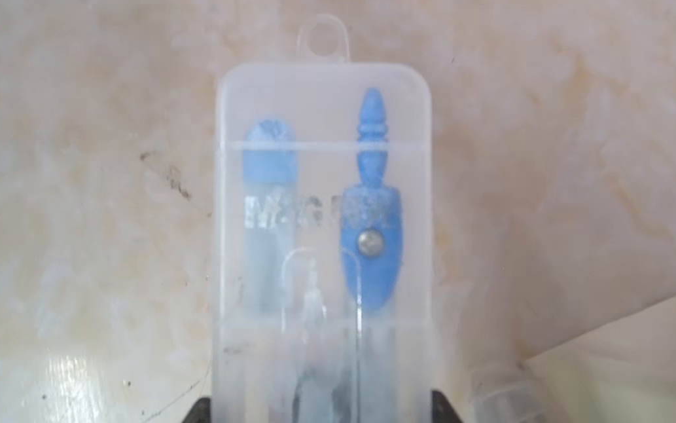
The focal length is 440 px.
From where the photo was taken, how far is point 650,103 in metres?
0.358

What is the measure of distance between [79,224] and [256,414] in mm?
260

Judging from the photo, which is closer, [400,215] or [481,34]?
[400,215]

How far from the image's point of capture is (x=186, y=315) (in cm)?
27.7

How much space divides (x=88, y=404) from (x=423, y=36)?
0.341 m

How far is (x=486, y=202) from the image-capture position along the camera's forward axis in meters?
0.319

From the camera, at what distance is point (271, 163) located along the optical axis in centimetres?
8.8

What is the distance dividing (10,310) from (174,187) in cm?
11.9

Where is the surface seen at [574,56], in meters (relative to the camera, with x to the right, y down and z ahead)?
(0.199, -0.123, 0.368)

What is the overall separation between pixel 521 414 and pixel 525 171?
155mm

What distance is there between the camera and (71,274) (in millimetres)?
280

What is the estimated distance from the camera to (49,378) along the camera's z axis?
260mm

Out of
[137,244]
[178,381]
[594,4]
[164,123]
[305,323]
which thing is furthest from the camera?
[594,4]

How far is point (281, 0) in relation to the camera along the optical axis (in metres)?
0.367

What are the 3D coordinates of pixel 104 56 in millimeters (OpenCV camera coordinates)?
(-187, -116, 336)

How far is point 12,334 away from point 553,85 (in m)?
0.418

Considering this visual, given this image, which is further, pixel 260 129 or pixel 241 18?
pixel 241 18

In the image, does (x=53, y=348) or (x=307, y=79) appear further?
(x=53, y=348)

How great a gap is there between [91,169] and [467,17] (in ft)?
1.060

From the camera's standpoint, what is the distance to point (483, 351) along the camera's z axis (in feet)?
0.932

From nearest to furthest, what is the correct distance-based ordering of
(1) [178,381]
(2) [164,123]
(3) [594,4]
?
(1) [178,381], (2) [164,123], (3) [594,4]

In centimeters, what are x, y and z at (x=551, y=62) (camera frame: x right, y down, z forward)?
(17.8, -11.7, 36.4)

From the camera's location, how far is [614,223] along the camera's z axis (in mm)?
320
